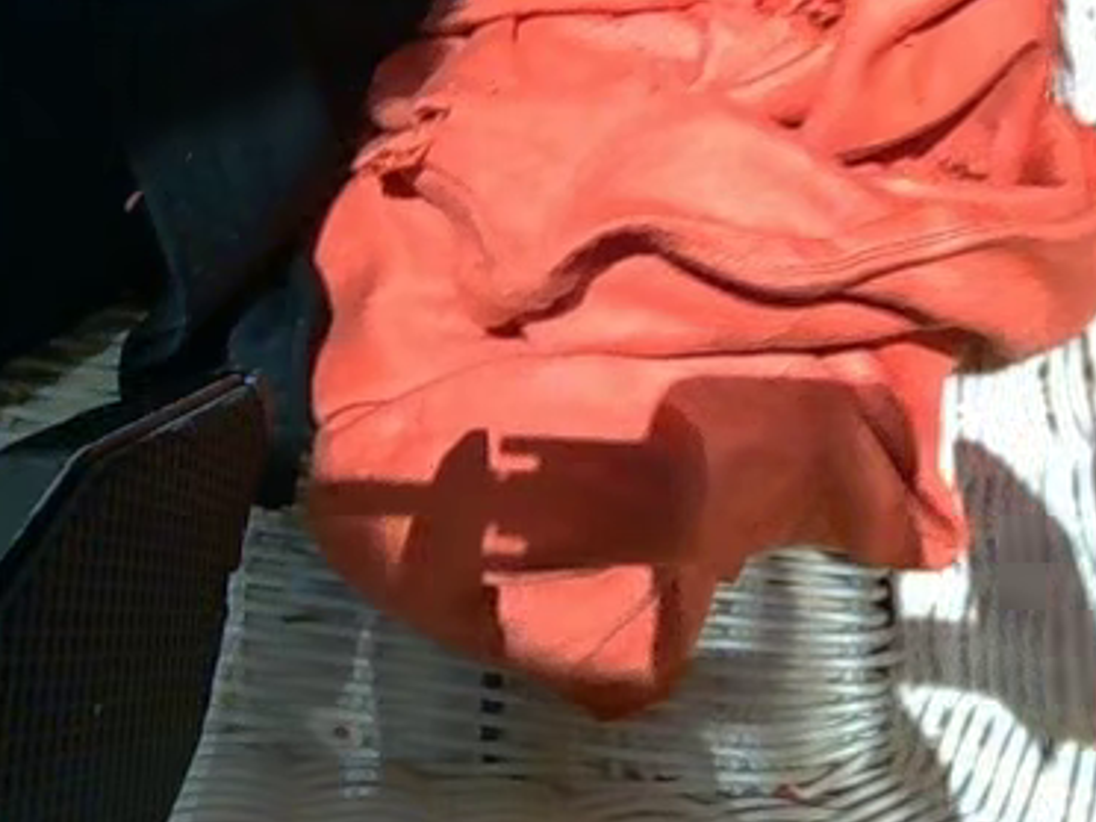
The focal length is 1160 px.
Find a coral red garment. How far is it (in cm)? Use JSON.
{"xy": [679, 222], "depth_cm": 19.9}
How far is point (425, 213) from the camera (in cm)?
22.1
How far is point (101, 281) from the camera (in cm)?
21.3
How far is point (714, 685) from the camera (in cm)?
22.5
